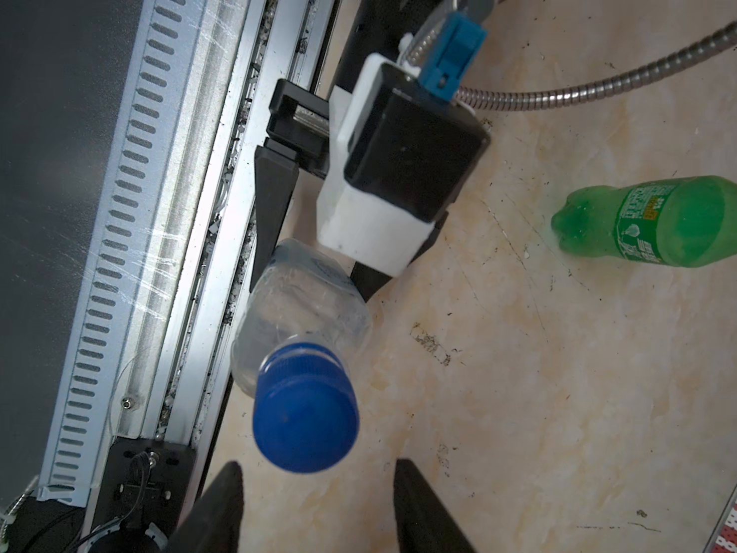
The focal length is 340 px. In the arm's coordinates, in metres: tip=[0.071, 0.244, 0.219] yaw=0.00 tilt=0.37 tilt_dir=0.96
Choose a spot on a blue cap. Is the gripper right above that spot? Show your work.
Blue cap: pixel (306, 411)
Going straight down, the gripper lands at: (317, 474)
Offset right in the picture ≈ -0.003 m
Offset up in the picture ≈ 0.020 m
Picture right, in the arm's axes = (cos(yaw), sin(yaw)) = (cos(0.00), sin(0.00)) = (1.000, 0.000)
Picture up, in the arm's axes = (-sin(yaw), cos(yaw)) = (0.000, 1.000)
Move = offset right × picture right + offset up × picture up = -0.003 × (1.000, 0.000) + 0.020 × (0.000, 1.000) = (-0.003, 0.020) m
Goal = tip + move = (0.071, 0.244) + (-0.003, 0.020) = (0.068, 0.264) m
Distance to move = √((-0.003)² + 0.020²) = 0.02022 m
Lined up (within 0.02 m)? 0.02022 ≥ 0.02, so no
